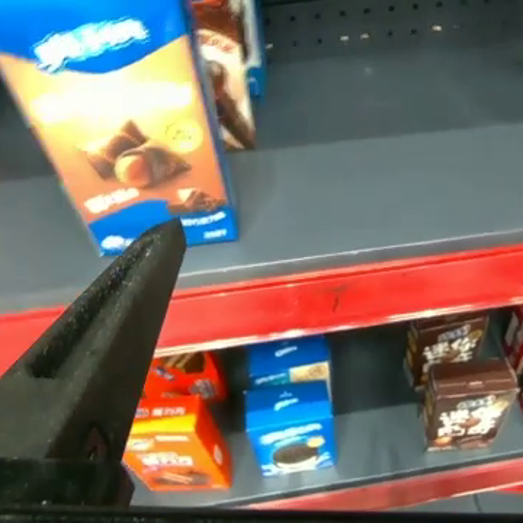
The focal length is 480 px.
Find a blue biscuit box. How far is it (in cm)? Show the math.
Position in the image: (291, 420)
Opposite edges: (248, 434), (333, 421)
Span in the image = sqrt((333 - 248)^2 + (434 - 421)^2) = 86 px
Real span: about 8.5 cm
Depth = focal length * real span / span in the image = 480 * 8.5 / 86 = 47.4 cm
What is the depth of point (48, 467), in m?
0.065
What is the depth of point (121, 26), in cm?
19.2
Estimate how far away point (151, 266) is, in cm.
10.6
